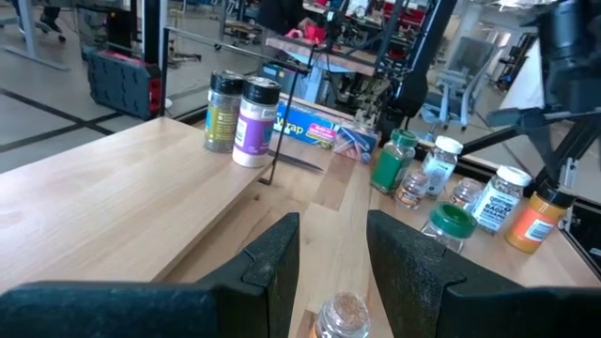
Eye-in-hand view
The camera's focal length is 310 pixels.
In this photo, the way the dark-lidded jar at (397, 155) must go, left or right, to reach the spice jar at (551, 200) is right.
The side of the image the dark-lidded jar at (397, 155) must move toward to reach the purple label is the left.
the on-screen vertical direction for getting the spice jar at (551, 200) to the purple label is up
